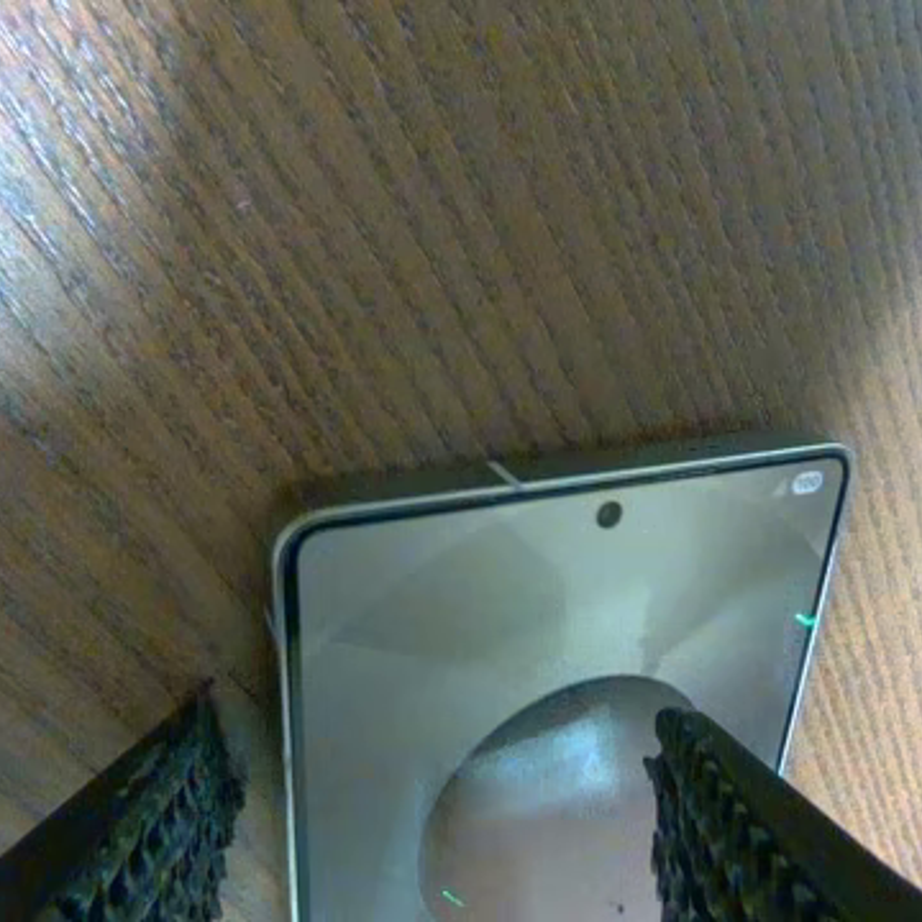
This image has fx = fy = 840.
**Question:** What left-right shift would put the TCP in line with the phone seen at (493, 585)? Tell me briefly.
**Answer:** Maybe 0.005 m to the right.

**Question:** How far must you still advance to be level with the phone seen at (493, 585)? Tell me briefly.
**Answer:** 0.014 m in the pointing direction.

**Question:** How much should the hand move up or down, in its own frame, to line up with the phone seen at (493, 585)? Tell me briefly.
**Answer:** Just 0.014 m up.

